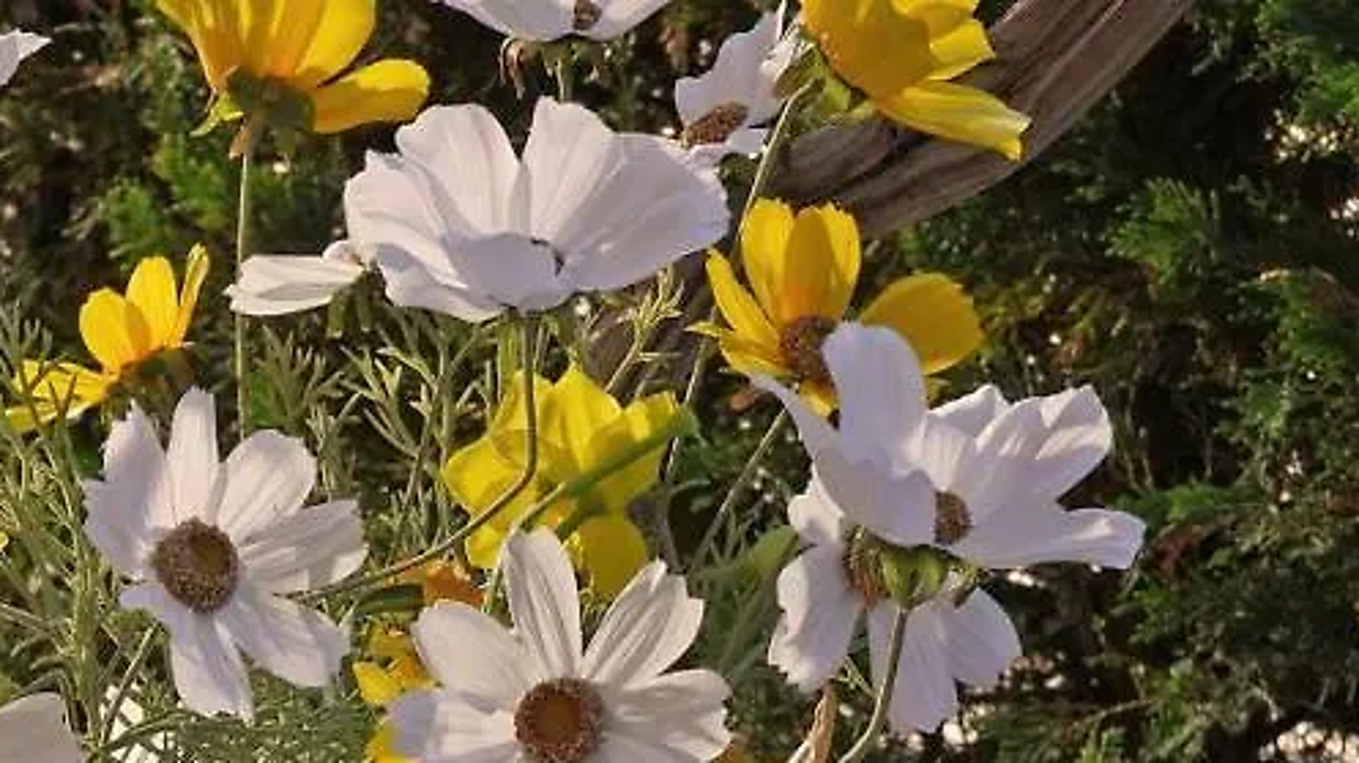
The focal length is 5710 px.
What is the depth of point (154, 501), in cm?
105.9
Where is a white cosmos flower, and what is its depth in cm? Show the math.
Position in the image: (939, 510)
Endpoints: (816, 687), (1002, 397)
Span in pixels = √((1002 - 816)² + (687 - 397)²) = 345 px
Real span ≈ 6.5 cm
Depth = focal length · real span / span in pixels = 5710 · 6.5 / 345 = 107.6 cm
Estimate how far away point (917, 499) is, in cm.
105.3
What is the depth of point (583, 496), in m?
1.13
